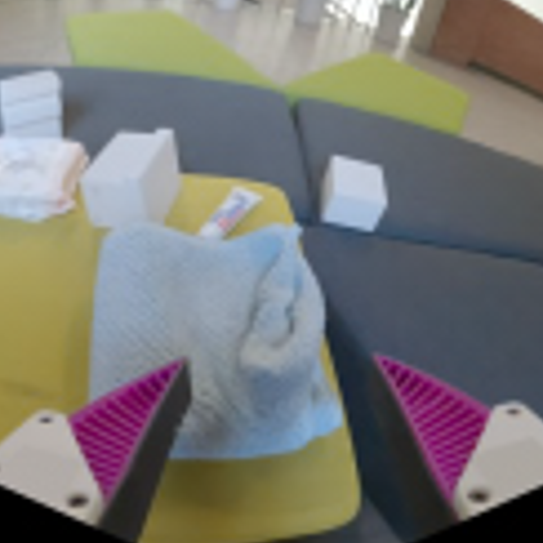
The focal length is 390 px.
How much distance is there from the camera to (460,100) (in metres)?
1.23

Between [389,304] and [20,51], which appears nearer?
[389,304]

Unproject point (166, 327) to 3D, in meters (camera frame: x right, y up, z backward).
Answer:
(-0.081, -0.045, -0.297)

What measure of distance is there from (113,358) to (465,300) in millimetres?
451

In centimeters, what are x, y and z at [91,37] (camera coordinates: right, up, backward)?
(-55.8, 68.7, -93.2)

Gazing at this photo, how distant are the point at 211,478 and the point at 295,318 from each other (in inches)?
5.40

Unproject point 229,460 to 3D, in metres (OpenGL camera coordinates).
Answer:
(-0.031, -0.144, -0.267)

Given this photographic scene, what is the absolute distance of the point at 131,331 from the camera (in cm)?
28.7

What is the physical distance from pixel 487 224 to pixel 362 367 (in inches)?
16.32

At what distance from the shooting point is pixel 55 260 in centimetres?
34.8

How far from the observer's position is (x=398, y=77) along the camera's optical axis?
3.999 feet

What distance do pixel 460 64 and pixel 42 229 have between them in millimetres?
4718

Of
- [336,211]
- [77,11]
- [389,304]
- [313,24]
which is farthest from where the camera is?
[313,24]

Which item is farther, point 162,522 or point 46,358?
point 46,358

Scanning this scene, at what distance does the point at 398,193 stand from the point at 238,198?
0.32 m

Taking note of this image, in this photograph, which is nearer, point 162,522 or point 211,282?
point 162,522

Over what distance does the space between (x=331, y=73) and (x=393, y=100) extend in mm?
209

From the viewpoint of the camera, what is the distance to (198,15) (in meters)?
2.91

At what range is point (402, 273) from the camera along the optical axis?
51.4 cm

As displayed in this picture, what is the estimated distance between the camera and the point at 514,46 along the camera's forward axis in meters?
3.51

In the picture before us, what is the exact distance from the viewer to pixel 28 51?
6.080 feet

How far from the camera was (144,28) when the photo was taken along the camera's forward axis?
3.427ft

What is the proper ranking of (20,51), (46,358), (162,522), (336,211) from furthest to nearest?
(20,51) → (336,211) → (46,358) → (162,522)
